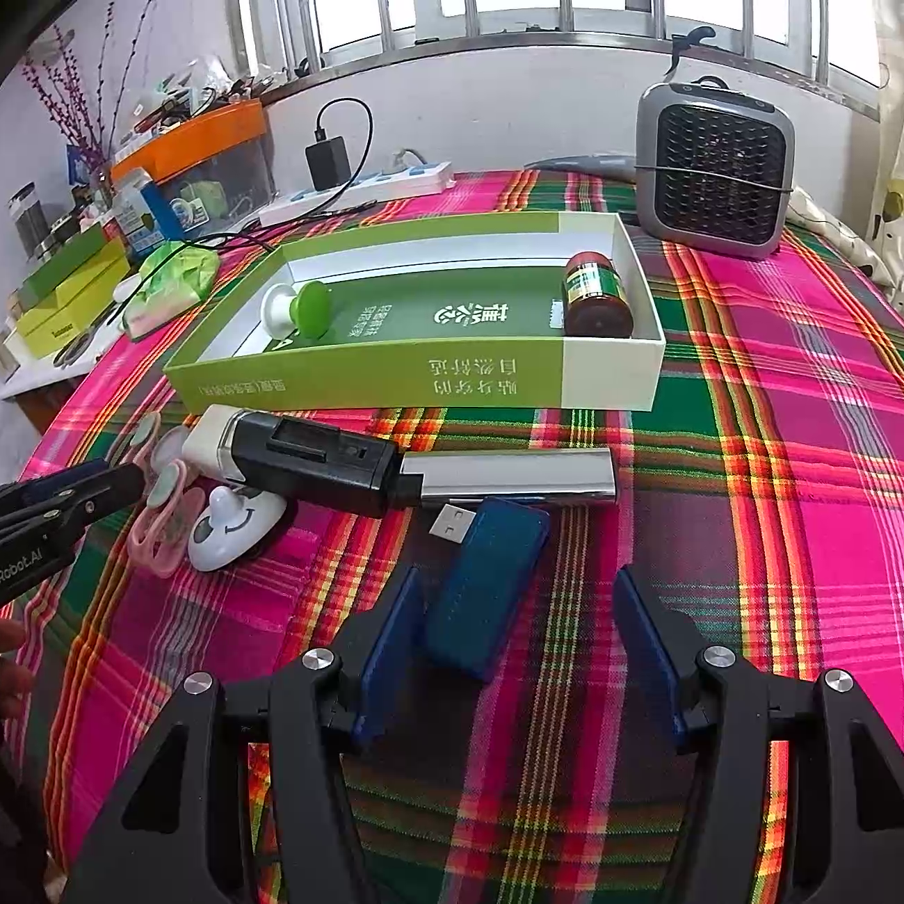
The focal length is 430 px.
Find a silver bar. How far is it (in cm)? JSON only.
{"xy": [522, 475], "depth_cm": 14.1}
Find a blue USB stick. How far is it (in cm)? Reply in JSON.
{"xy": [503, 538], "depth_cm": 12.2}
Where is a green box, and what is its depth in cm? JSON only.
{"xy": [514, 359], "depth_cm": 15.3}
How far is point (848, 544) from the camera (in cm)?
12.2
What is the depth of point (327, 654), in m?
0.075
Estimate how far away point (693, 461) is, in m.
0.151
